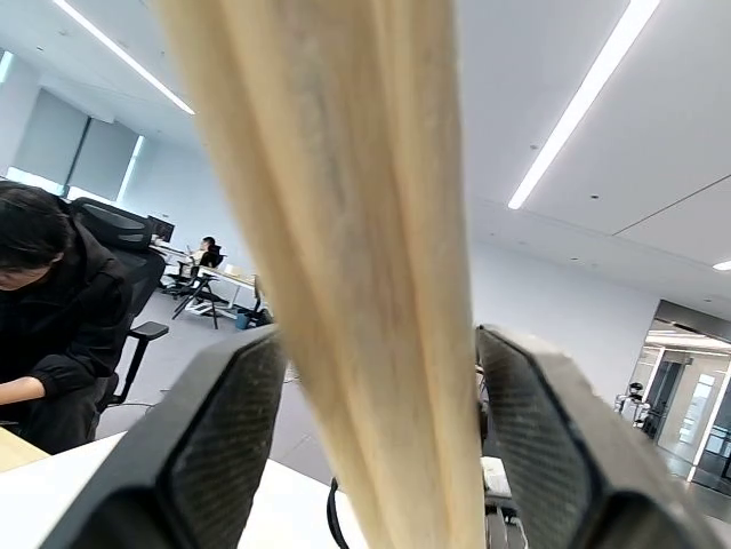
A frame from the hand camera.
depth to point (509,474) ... 7.7 centimeters
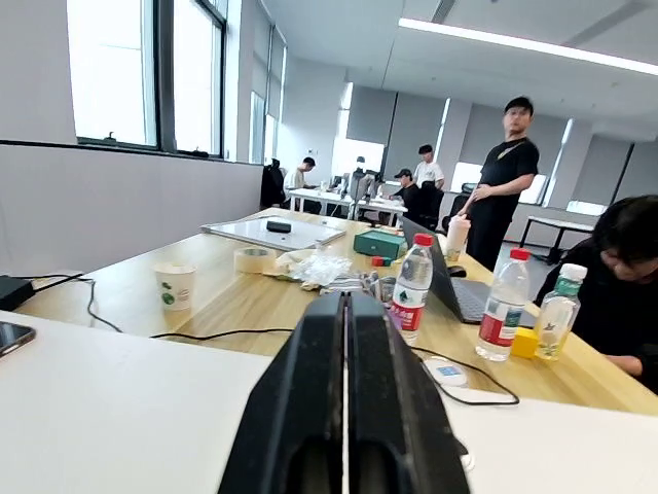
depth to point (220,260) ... 94.4 centimeters
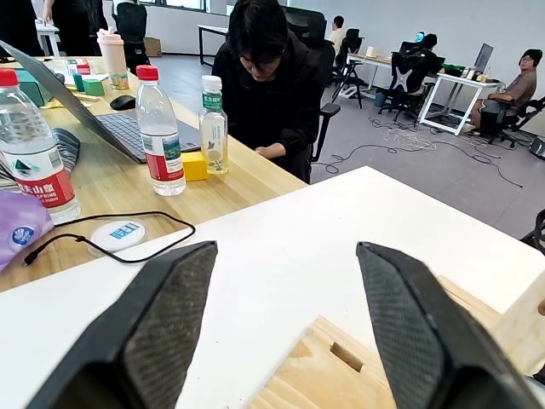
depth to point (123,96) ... 93.2 centimeters
